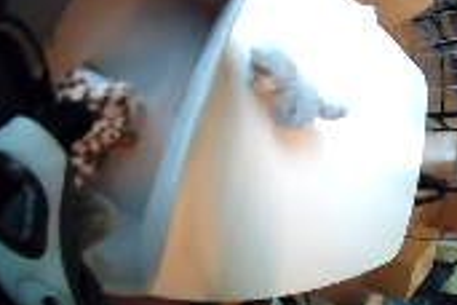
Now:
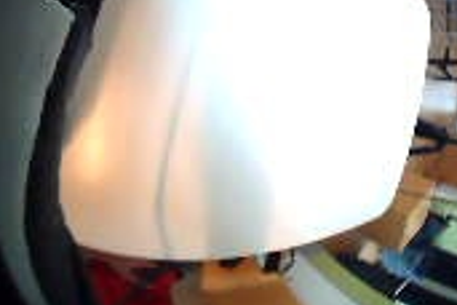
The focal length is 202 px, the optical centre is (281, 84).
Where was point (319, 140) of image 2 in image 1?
[343, 199]
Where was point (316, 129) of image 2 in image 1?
[341, 191]
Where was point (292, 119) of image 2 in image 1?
[325, 184]
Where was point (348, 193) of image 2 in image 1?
[364, 242]
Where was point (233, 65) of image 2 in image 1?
[287, 146]
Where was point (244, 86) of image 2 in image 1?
[293, 162]
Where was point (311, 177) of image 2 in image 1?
[337, 229]
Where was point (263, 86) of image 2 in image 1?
[306, 161]
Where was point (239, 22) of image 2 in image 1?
hidden
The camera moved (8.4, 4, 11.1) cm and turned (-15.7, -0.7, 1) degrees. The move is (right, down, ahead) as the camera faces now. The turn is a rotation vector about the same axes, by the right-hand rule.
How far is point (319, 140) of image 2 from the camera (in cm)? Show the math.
Same point in image 1: (343, 199)
Lens distortion: too large to triangulate
Depth ≈ 36.4 cm
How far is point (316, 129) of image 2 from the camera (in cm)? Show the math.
Same point in image 1: (341, 191)
Lens distortion: too large to triangulate
Depth ≈ 36.0 cm
